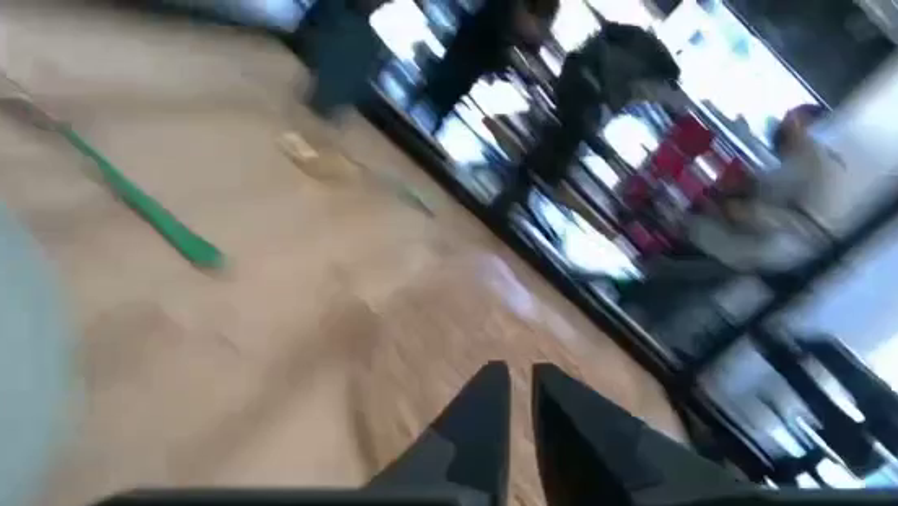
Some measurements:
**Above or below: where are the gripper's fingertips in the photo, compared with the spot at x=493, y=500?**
Above.

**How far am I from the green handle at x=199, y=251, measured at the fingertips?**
261 mm.

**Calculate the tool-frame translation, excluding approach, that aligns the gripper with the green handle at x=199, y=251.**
Left by 172 mm, down by 22 mm.

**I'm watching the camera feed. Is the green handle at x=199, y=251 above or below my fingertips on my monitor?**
Above.

